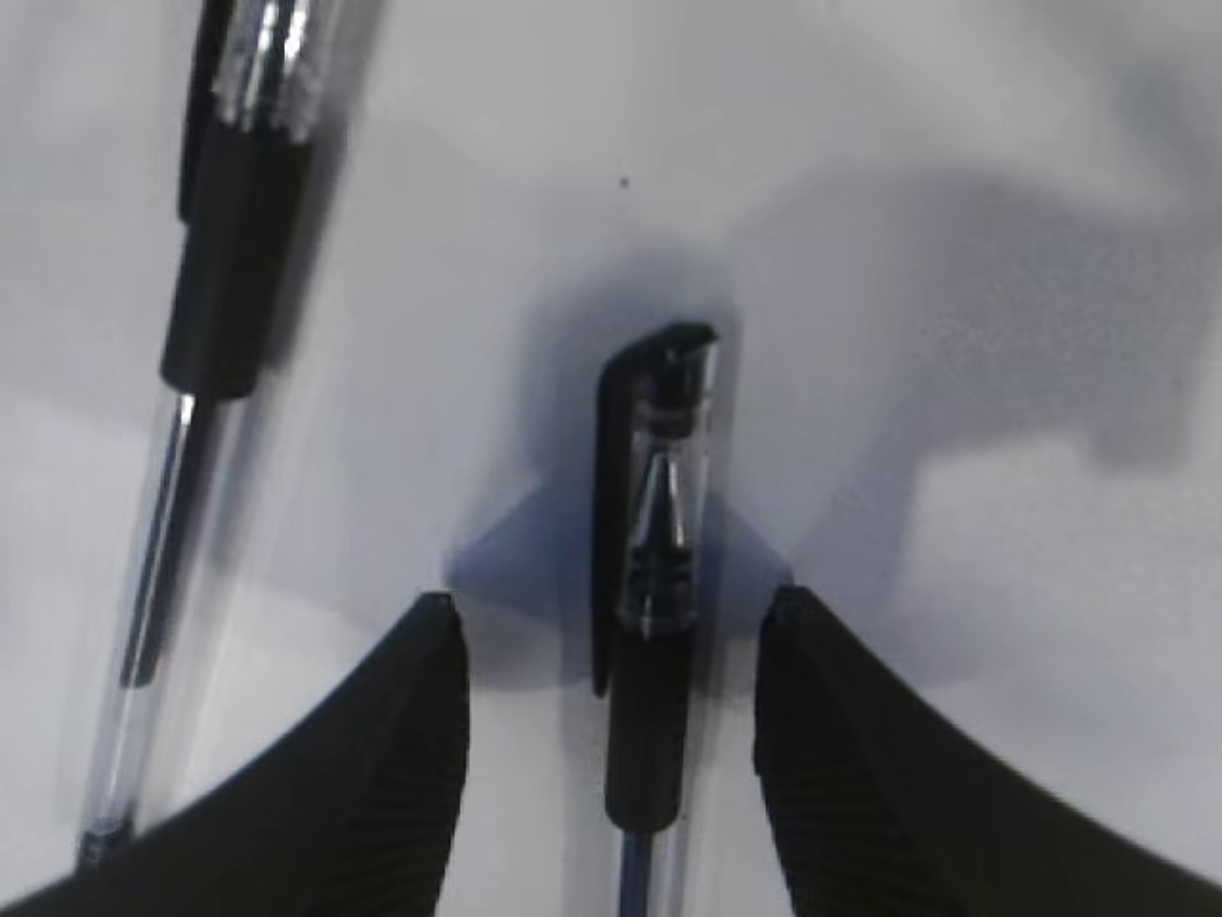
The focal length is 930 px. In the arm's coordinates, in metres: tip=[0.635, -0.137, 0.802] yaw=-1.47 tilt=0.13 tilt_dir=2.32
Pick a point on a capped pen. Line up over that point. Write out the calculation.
Capped pen: pixel (655, 574)
Going straight down, the gripper lands at: (605, 619)
Offset right in the image ≈ 0.006 m
Offset up in the image ≈ 0.011 m
Image right, in the arm's axes = (cos(yaw), sin(yaw)) = (cos(-1.47), sin(-1.47)) = (0.101, -0.995)
Image up, in the arm's axes = (-sin(yaw), cos(yaw)) = (0.995, 0.101)
Move = offset right · image right + offset up · image up = 0.006 · (0.101, -0.995) + 0.011 · (0.995, 0.101) = (0.012, -0.005) m
Goal = tip + move = (0.635, -0.137) + (0.012, -0.005) = (0.647, -0.142) m
Distance to move = √(0.012² + (-0.005)²) = 0.013 m
Lined up before moving (within 0.02 m)? 0.013 < 0.02, so yes
